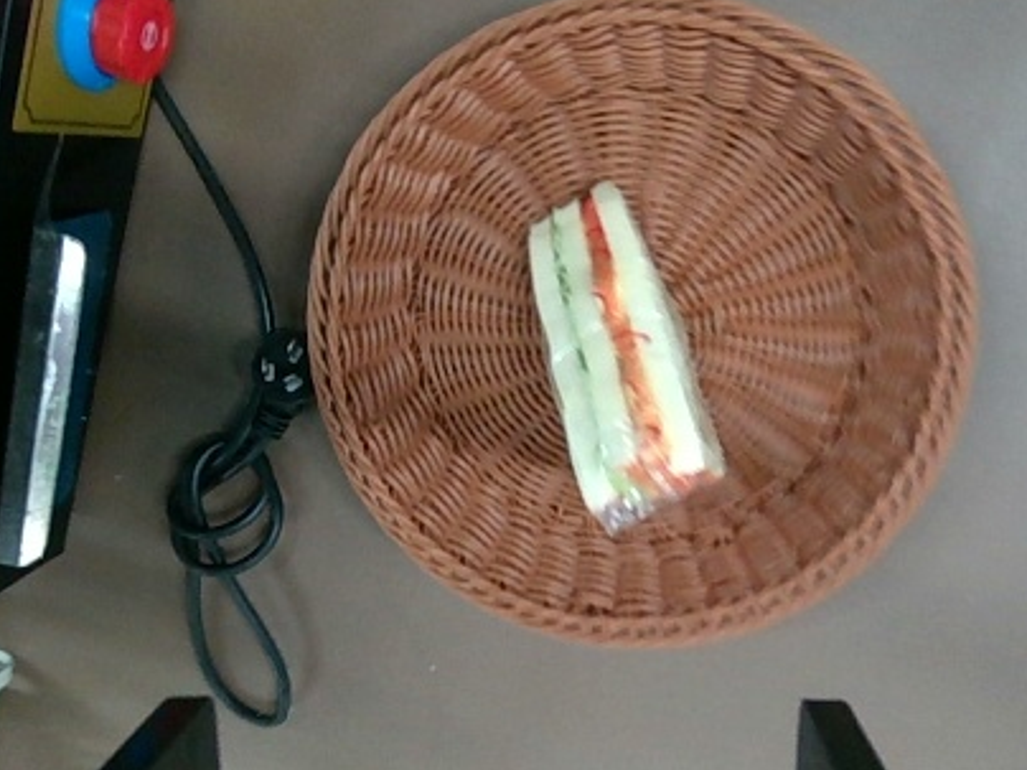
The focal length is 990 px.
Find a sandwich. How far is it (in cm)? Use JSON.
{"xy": [624, 367], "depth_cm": 39.3}
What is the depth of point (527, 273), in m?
0.467
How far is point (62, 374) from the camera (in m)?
0.411
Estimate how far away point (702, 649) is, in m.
0.525
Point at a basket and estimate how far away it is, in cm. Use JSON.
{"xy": [408, 232], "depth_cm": 46.4}
